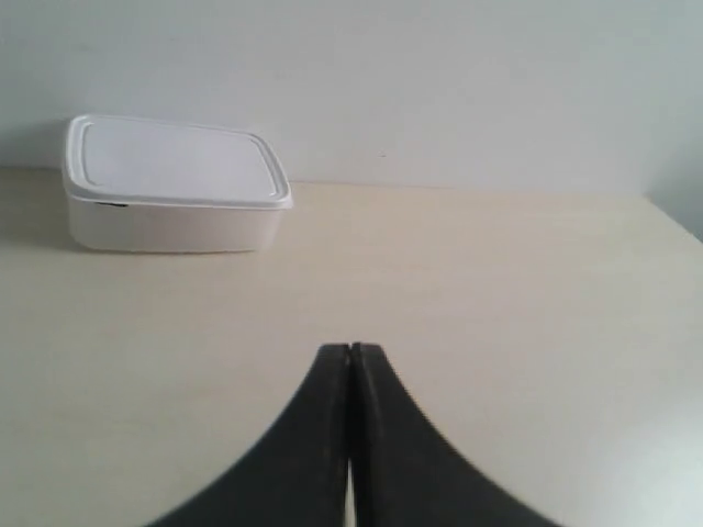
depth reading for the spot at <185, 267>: 48 cm
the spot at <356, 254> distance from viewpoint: 57 cm
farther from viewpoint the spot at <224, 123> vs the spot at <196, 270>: the spot at <224, 123>
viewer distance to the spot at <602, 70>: 69 cm
